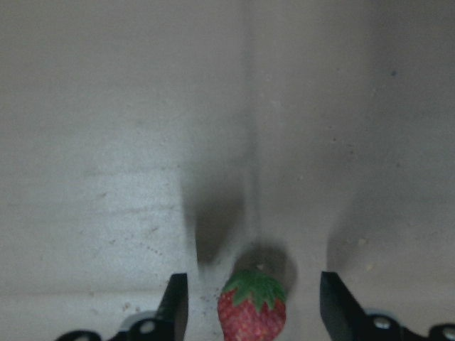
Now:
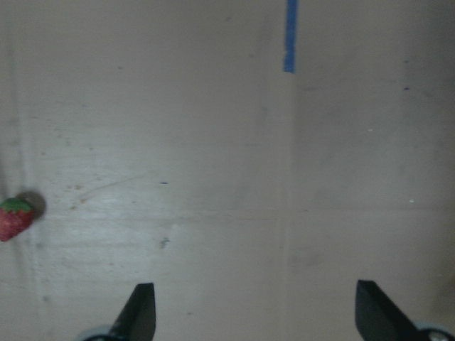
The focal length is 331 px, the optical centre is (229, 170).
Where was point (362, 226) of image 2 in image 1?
out of view
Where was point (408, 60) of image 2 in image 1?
out of view
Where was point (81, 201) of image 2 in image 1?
[367, 269]
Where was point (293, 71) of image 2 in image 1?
out of view
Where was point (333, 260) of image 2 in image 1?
out of view
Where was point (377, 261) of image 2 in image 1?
out of view
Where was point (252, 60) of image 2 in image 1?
out of view
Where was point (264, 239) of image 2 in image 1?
out of view
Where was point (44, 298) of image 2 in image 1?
out of view
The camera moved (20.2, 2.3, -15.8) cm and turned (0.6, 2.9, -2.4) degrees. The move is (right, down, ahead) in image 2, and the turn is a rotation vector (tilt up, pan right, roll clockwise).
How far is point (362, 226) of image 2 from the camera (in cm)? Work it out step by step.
In image 1: out of view, so can't triangulate
Estimated depth: about 32.7 cm
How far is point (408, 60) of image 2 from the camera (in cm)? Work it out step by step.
In image 1: out of view, so can't triangulate
Estimated depth: about 29.7 cm
